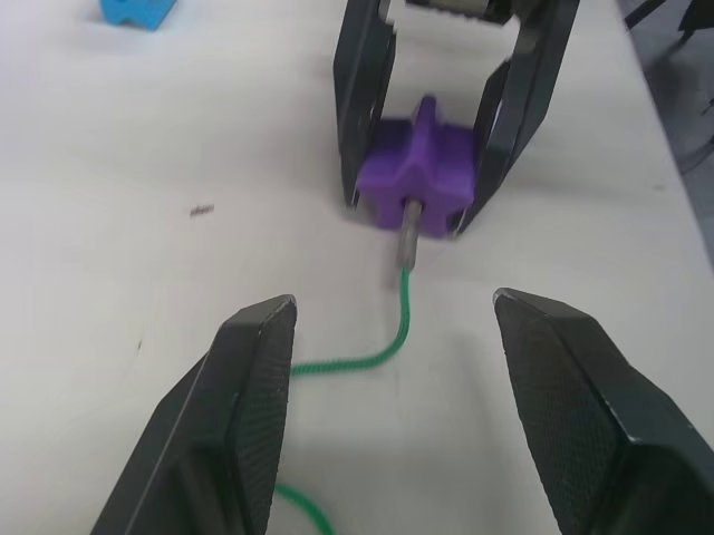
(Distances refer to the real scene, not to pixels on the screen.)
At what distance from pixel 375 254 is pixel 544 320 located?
0.067m

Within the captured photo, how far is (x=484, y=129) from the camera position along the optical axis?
0.124 m

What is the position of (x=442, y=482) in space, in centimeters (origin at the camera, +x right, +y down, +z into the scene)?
(1.9, 4.9, 9.9)

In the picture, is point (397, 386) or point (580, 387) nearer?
point (580, 387)

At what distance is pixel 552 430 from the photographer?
7.1 centimetres

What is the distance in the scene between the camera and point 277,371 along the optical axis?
0.079m

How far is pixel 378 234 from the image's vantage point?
0.139 meters

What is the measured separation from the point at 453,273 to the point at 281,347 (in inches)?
2.64

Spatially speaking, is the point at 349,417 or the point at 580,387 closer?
the point at 580,387

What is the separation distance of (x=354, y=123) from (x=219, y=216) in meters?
0.052

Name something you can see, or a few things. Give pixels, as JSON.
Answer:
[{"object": "lace", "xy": [393, 347]}]

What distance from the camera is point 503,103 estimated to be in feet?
0.393

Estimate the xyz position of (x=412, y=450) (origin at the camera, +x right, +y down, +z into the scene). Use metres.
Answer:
(0.013, 0.044, 0.103)

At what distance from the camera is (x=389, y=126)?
13.4cm

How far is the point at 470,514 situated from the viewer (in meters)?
0.095

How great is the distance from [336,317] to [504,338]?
47mm

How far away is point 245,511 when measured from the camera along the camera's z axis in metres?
0.061
